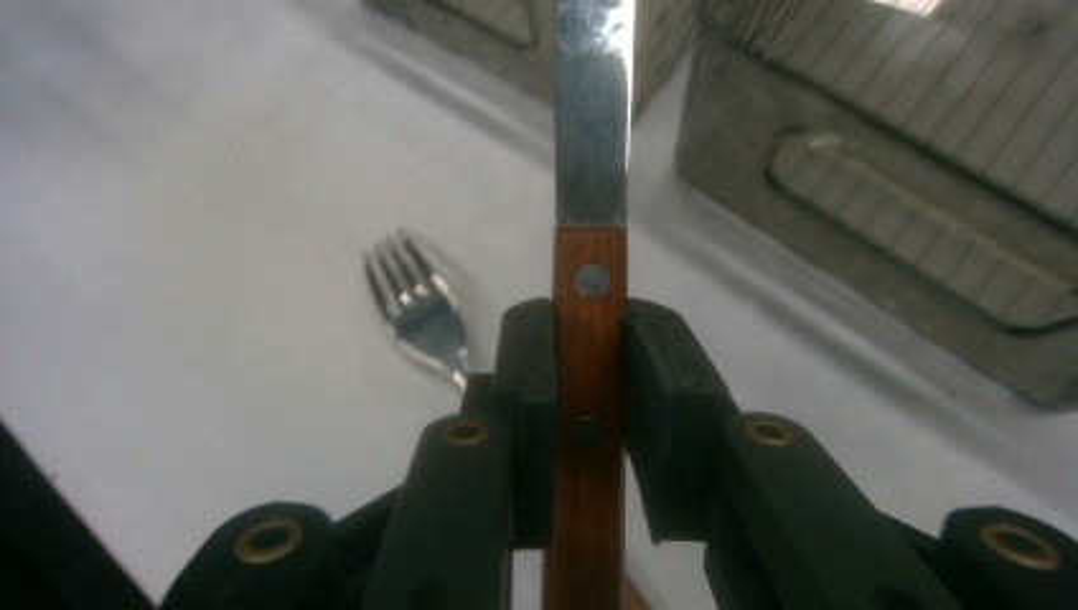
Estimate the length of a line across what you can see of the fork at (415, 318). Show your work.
Physical span ≈ 2.5 cm
Edges: (393, 332), (454, 295)
Apparent span = √((454 - 393)² + (332 - 295)²) = 71 px
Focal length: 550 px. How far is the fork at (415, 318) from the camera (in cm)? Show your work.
Distance = focal length × physical span / apparent span = 550 × 2.5 / 71 = 19.4 cm
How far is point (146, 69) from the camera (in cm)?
26.6
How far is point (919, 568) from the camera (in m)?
0.047
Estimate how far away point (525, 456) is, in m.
0.069
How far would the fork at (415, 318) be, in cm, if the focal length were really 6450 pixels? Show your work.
Distance = focal length × physical span / apparent span = 6450 × 2.5 / 71 = 227.1 cm
